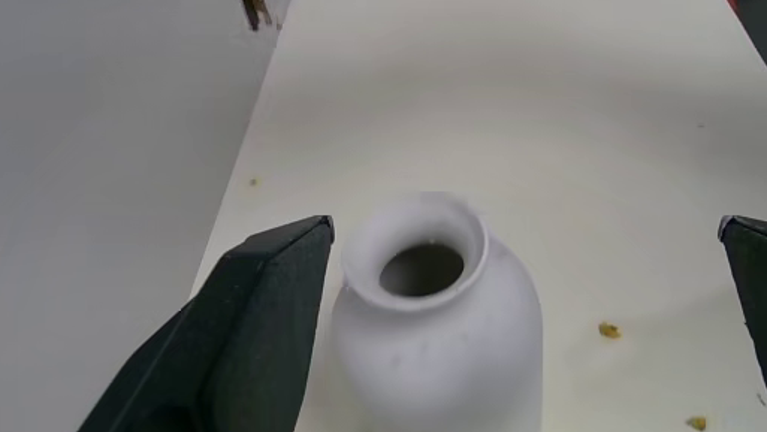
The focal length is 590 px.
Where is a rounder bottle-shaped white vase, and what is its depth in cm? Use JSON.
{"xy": [435, 317], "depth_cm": 18.1}
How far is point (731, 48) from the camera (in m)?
0.446
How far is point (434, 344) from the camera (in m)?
0.182
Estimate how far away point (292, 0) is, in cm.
57.0
